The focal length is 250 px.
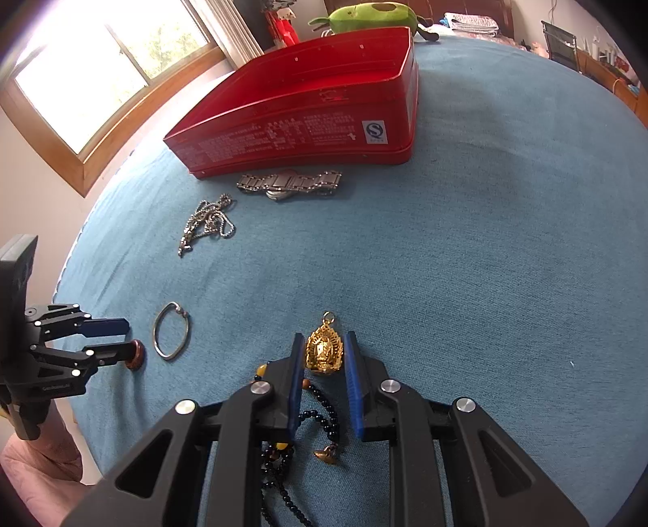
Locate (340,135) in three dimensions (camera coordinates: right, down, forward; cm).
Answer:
(1.2, -10.0, 15.6)

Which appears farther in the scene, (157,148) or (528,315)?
(157,148)

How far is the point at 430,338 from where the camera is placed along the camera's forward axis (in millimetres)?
112

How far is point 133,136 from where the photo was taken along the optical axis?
3.165ft

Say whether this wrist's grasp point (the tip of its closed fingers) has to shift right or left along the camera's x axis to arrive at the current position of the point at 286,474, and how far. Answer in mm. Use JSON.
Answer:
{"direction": "left", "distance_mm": 21}

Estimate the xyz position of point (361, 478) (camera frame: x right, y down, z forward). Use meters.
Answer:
(0.018, 0.099, 0.092)

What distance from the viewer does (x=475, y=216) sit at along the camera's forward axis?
129mm

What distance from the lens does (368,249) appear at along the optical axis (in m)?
0.143

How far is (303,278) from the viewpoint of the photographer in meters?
0.149

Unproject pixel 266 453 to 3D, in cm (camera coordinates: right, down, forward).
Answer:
(-2.9, 8.9, 10.1)

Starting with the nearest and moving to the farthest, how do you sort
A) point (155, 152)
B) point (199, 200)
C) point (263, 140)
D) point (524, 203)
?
point (524, 203) → point (263, 140) → point (199, 200) → point (155, 152)

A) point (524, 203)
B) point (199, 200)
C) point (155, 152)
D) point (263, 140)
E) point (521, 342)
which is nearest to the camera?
point (521, 342)

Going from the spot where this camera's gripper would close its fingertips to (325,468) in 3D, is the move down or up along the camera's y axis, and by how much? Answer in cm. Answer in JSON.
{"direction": "down", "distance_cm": 6.1}

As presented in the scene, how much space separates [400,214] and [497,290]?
0.242 feet

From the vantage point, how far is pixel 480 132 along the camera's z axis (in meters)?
0.156

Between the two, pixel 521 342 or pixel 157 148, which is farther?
pixel 157 148

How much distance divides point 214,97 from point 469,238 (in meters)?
0.337

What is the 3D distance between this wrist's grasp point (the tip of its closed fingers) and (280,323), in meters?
0.031

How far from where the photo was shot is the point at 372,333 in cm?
12.3

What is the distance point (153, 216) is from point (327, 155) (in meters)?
0.232

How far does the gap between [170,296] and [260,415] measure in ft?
0.533

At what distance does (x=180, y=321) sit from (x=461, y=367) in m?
0.191

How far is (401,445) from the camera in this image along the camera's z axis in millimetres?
51

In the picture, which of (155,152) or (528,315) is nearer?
(528,315)

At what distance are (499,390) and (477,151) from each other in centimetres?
16.8

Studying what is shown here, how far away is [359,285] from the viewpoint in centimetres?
13.6

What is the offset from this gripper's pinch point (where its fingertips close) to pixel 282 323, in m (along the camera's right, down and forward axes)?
(-0.025, -0.010, 0.011)
